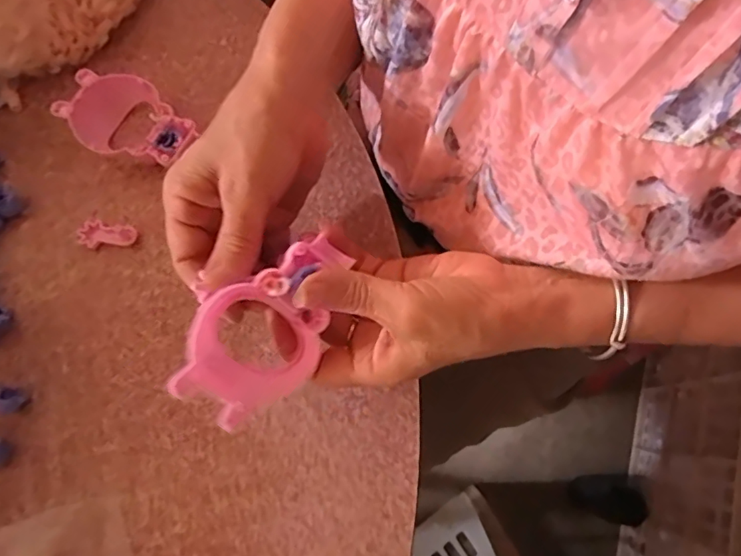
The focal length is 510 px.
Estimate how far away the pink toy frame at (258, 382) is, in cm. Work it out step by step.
Opposite edges: (307, 238), (230, 431)
Physical span ≈ 10.5 cm
Apparent span = √((307 - 230)² + (431 - 238)²) = 208 px
Distance = focal length × physical span / apparent span = 510 × 10.5 / 208 = 25.7 cm
